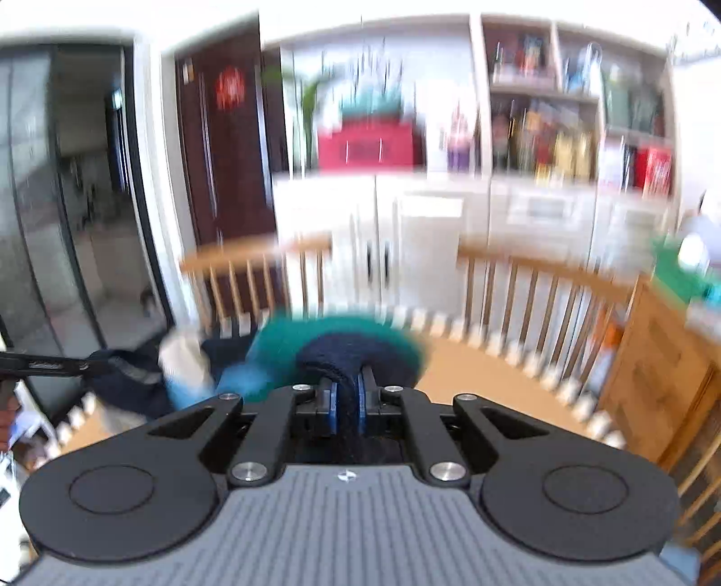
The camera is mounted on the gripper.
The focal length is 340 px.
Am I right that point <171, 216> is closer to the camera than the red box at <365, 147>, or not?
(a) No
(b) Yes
a
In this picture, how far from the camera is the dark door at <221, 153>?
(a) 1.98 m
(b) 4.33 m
a
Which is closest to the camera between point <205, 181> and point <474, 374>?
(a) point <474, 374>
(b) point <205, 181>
a
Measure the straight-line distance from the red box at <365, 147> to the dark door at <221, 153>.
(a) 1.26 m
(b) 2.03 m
a
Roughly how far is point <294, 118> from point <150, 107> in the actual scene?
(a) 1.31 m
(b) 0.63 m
a
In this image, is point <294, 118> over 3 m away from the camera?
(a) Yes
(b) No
b
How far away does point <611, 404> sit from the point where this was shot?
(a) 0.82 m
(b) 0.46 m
a
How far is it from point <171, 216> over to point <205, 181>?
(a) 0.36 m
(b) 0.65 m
a
